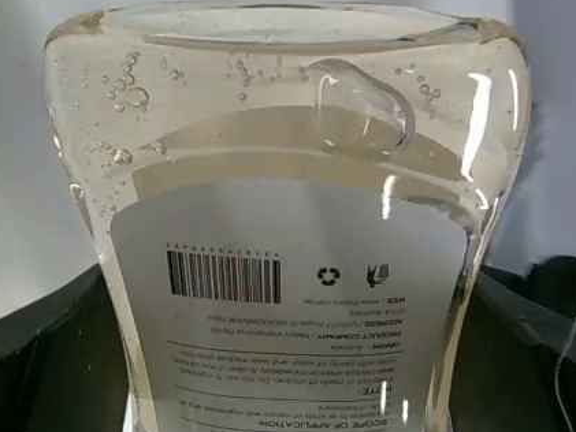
1. Depth estimate for the spot at pixel 567,0, please. Answer in m. Roughly is fine. Format: JSON
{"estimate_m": 0.59}
2. Point to the pouch. Format: JSON
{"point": [292, 201]}
